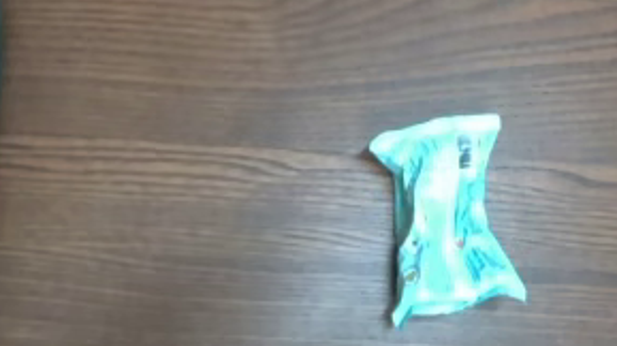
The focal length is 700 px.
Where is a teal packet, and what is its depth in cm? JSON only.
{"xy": [457, 272], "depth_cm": 42.4}
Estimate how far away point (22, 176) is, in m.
0.432
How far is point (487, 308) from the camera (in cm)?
44.5
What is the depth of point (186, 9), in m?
0.465
